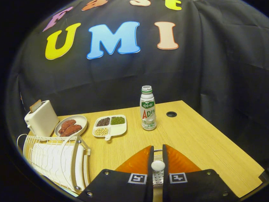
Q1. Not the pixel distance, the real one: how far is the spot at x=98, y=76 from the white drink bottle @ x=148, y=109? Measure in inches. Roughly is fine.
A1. 18 inches

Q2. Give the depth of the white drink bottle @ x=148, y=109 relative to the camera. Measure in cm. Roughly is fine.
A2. 35 centimetres

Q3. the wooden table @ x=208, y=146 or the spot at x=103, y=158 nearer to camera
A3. the wooden table @ x=208, y=146

